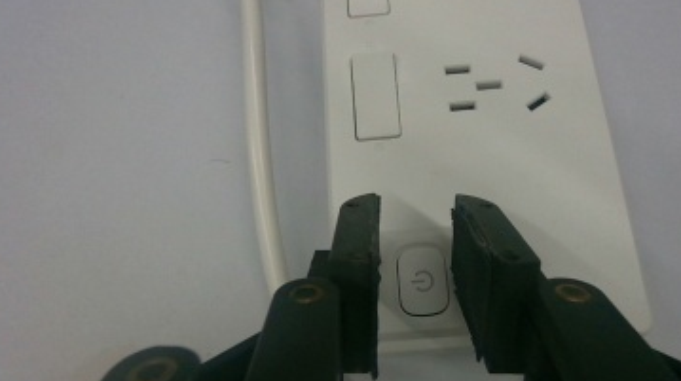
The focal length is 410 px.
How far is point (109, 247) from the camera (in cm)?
14.7
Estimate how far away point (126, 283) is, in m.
0.14
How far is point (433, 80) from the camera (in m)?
0.13
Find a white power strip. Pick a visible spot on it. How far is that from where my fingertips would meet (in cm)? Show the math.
Where the fingertips would meet: pixel (413, 228), depth ~ 11.2 cm
White power strip: pixel (465, 112), depth ~ 12.5 cm
Ahead = object depth - fingertip depth = 12.5 - 11.2 = 1.3 cm
Right of the fingertips ~ 1.7 cm
Down from the fingertips ~ -3.4 cm
Straight-line distance = sqrt(ahead**2 + right**2 + down**2) = sqrt(1.3**2 + 1.7**2 + (-3.4)**2) = 4.0 cm
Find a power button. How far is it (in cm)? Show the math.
Location: (422, 260)
Opposite edges: (420, 245), (425, 314)
Size in pixels = sqrt((425 - 420)**2 + (314 - 245)**2) = 69 px
Real size ~ 1.9 cm
Distance from the camera = focal length * real size / size in pixels = 410 * 1.9 / 69 = 11.3 cm
